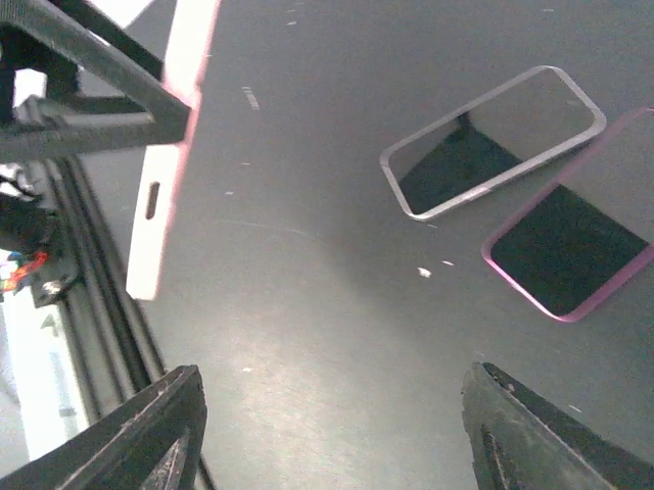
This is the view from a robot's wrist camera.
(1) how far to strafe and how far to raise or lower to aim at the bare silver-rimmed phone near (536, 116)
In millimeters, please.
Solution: right: 150, up: 30
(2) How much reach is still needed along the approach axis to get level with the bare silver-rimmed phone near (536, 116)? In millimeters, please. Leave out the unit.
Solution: 235
